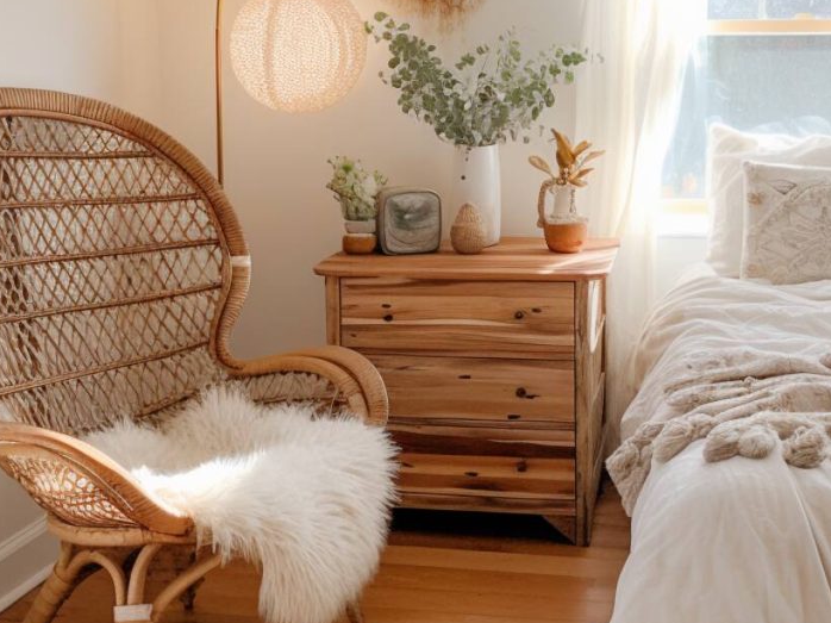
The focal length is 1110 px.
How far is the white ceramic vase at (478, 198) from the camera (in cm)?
313.1
